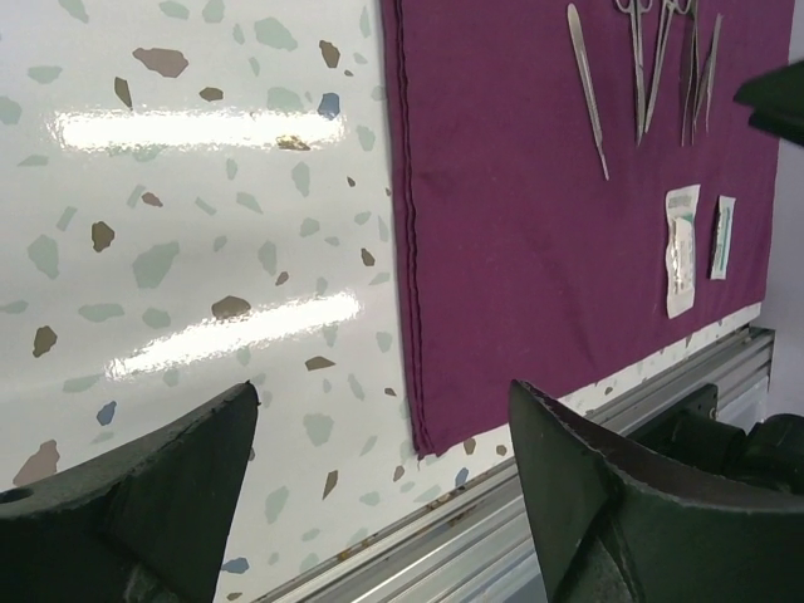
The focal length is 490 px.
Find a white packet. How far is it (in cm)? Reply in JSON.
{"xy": [680, 201], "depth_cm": 48.9}
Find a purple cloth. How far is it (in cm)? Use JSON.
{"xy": [532, 260], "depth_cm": 36.4}
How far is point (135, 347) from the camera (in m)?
0.22
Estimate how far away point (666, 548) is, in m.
0.06
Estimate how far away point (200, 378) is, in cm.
23.8
